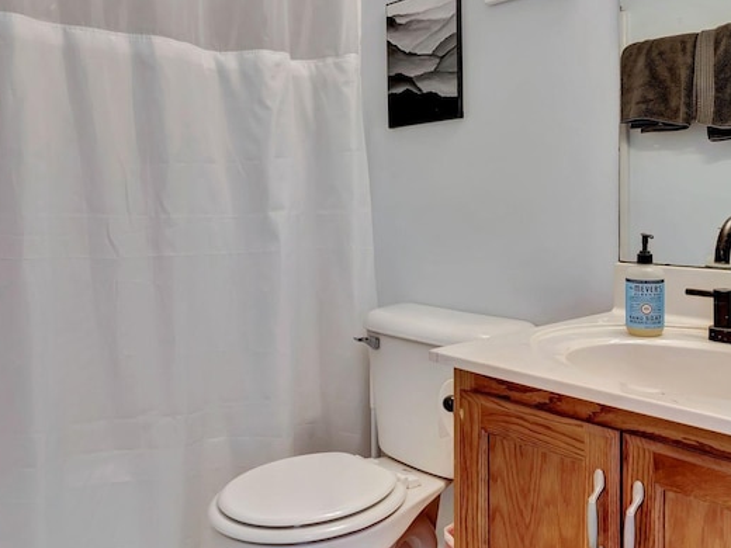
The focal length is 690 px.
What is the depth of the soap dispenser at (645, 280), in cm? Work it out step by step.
Edge pixels: (644, 234), (644, 336)
True size: about 18.7 cm
Size in pixels = 336 - 234 = 102 px
Distance = focal length * true size / size in pixels = 690 * 18.7 / 102 = 126.5 cm
